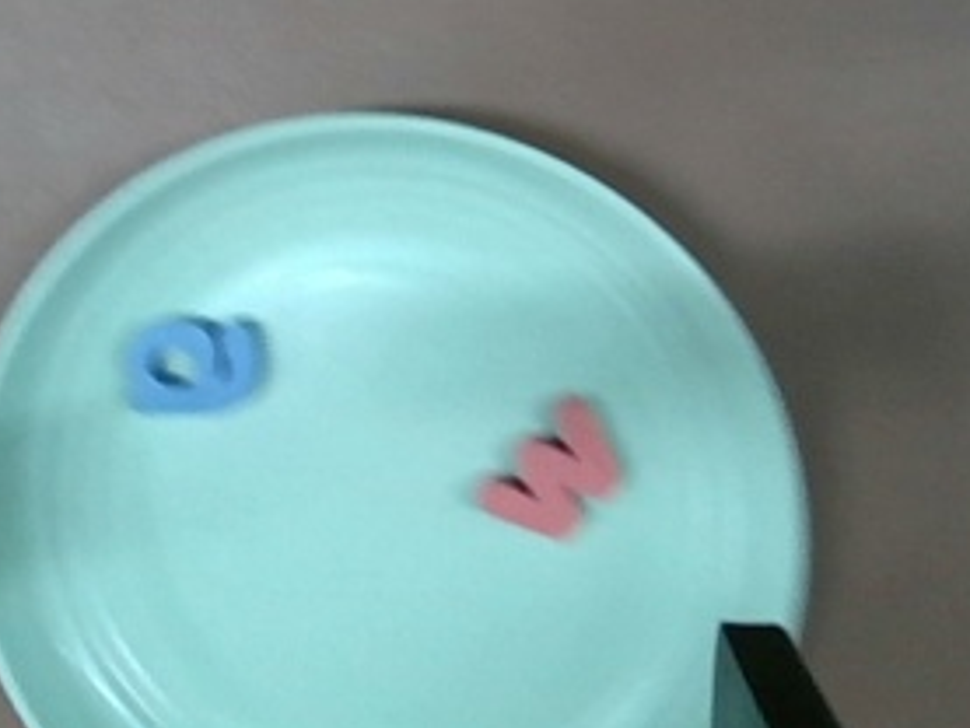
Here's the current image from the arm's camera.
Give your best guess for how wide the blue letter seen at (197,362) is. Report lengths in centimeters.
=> 2.4 centimeters.
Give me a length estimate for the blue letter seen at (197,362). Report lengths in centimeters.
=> 3.5 centimeters.
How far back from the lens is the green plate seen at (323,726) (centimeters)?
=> 34.7 centimeters.
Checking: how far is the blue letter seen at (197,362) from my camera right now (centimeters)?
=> 33.8 centimeters.
